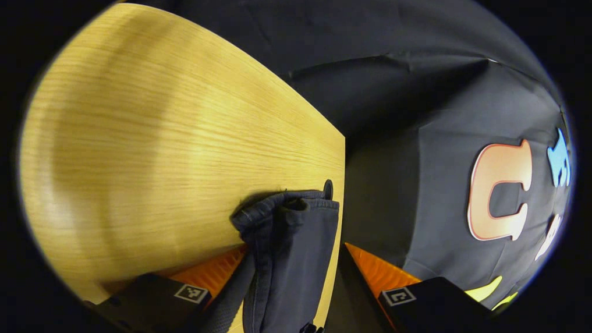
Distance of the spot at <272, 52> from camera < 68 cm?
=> yes
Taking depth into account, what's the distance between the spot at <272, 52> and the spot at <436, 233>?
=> about 70.2 cm
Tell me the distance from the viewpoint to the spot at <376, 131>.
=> about 43.4 cm
